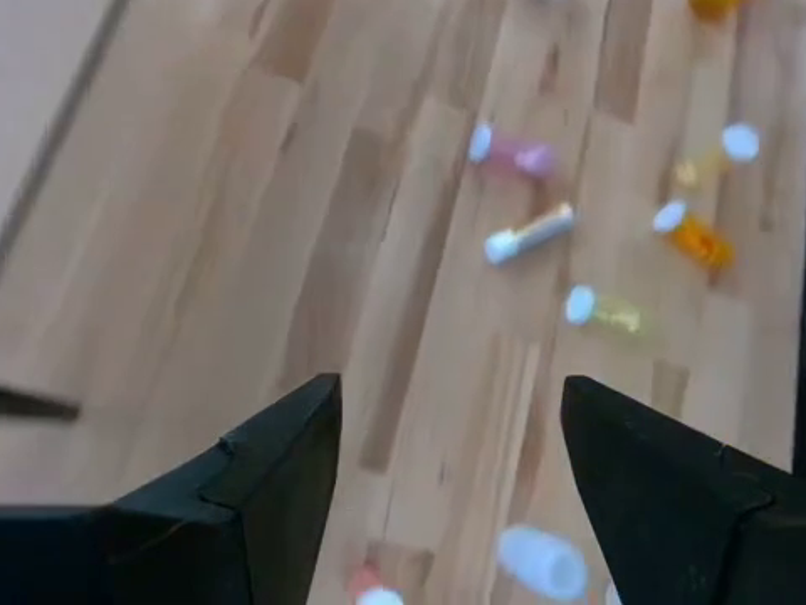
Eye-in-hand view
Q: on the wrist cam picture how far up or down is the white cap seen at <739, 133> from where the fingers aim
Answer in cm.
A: up by 4.0 centimetres
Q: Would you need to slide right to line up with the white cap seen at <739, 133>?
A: yes
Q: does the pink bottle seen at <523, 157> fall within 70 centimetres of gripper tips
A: yes
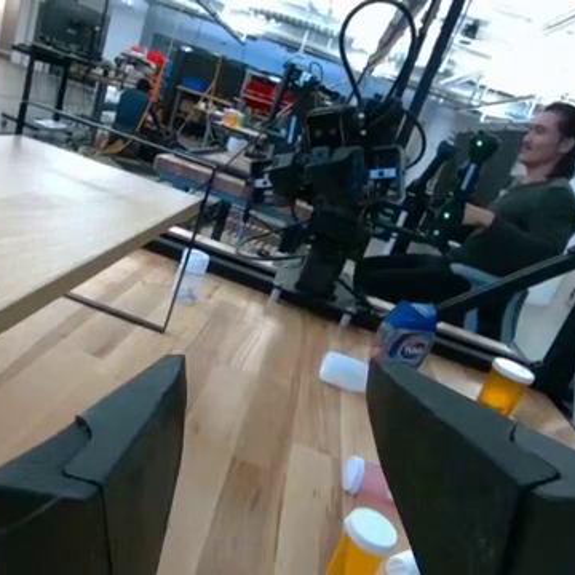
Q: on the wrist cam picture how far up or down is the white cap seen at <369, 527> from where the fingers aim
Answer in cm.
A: down by 15.3 centimetres
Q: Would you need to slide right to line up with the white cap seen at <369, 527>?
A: yes
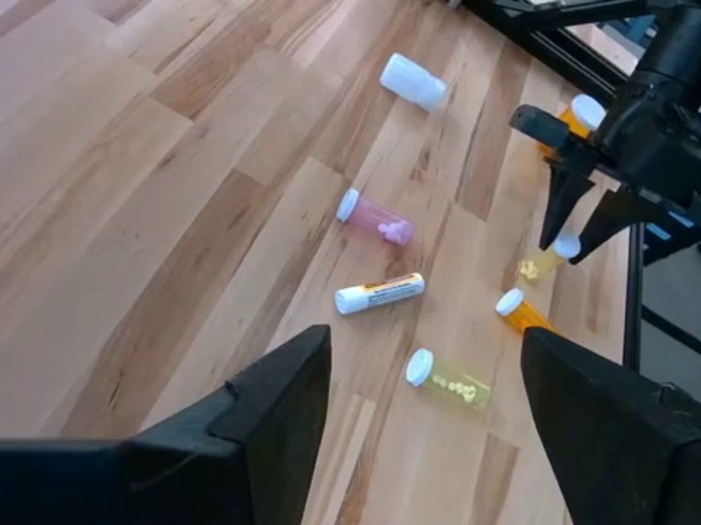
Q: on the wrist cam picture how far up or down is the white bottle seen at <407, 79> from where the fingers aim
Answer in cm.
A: up by 7.0 centimetres
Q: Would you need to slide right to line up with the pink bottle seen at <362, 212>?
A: no
